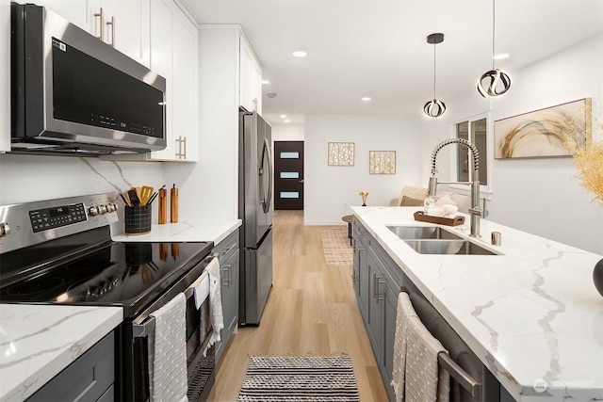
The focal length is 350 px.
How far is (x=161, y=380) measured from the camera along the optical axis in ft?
3.78

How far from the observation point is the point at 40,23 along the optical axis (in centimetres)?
107

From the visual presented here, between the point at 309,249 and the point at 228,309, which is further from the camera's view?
the point at 309,249

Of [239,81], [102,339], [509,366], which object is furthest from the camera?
[239,81]

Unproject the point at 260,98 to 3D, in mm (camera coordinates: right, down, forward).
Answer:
(-455, -1140, 3918)

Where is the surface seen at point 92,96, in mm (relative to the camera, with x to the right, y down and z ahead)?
(-776, -389, 1312)

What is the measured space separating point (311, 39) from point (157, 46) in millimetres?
1581

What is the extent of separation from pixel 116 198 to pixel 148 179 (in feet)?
1.54

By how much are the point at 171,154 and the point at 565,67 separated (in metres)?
3.95

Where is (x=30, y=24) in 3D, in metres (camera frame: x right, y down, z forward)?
(-0.82, -0.53, 1.06)

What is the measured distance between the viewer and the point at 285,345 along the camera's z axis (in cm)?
254

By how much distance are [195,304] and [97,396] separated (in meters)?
0.62

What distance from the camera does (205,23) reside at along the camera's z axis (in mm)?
2744

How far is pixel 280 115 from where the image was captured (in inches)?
314

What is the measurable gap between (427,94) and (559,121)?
225 centimetres

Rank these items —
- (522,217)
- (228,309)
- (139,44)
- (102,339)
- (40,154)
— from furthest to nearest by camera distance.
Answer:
(522,217)
(228,309)
(139,44)
(40,154)
(102,339)

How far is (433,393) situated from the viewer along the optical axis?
0.92 m

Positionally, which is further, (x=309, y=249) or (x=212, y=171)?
(x=309, y=249)

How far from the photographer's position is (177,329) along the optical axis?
128 cm

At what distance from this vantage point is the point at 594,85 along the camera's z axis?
3289 millimetres

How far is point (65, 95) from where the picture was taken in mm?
1167

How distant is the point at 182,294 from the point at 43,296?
0.43 m

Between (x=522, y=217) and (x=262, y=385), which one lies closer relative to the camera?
(x=262, y=385)
